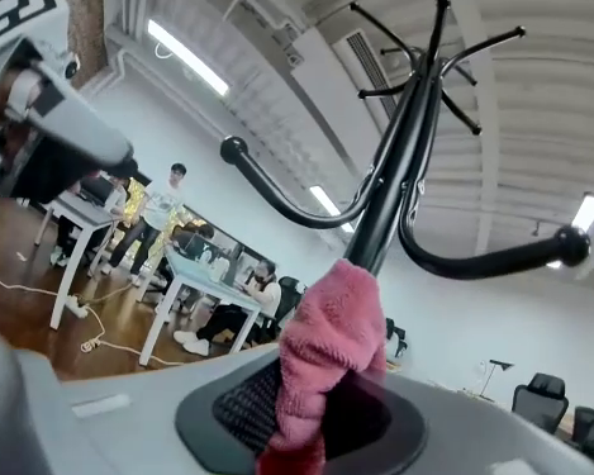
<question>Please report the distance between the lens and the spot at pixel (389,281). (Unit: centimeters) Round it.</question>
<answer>321</answer>
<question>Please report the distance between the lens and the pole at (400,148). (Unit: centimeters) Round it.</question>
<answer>16</answer>
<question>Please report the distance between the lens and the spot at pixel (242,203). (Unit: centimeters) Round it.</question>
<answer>367</answer>
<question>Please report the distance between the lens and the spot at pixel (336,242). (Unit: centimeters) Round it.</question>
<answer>425</answer>
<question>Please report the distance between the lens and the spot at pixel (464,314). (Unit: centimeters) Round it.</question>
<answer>210</answer>
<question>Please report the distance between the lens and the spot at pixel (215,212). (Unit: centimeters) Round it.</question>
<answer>340</answer>
